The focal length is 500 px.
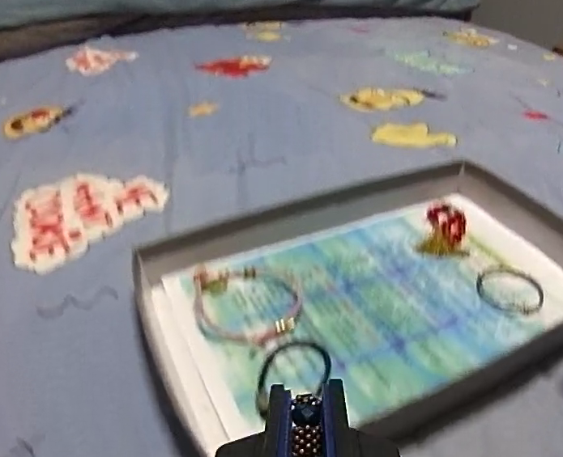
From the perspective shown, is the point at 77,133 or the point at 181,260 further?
the point at 77,133

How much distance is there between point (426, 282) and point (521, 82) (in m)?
0.608

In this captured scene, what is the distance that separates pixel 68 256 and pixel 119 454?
0.628 feet

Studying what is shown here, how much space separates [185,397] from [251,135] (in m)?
0.368

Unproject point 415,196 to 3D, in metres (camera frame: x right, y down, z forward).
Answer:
(0.114, -0.029, 0.415)

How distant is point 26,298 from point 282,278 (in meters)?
0.191

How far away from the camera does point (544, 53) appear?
0.974 metres

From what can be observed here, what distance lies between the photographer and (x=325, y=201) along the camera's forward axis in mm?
383

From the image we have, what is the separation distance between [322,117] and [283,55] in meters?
0.325

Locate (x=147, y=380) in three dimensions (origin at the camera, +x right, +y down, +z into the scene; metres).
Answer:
(-0.079, 0.087, 0.274)

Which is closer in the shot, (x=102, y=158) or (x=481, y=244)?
(x=481, y=244)

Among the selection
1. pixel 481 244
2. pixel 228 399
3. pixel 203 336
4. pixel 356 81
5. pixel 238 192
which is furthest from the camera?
pixel 356 81

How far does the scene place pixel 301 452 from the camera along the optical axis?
0.349 feet

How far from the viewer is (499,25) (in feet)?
6.819

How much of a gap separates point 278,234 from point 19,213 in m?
0.257

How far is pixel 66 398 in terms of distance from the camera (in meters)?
0.259

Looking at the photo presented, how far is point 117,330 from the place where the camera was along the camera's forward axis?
30.7 cm

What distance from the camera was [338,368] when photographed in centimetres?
27.6

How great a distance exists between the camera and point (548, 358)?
0.876 ft

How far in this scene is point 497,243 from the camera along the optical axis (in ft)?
1.221

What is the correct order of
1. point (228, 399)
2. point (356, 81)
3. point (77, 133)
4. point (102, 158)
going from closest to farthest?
point (228, 399) < point (102, 158) < point (77, 133) < point (356, 81)

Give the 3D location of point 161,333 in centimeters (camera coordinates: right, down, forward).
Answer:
(-7.5, 6.5, 30.1)
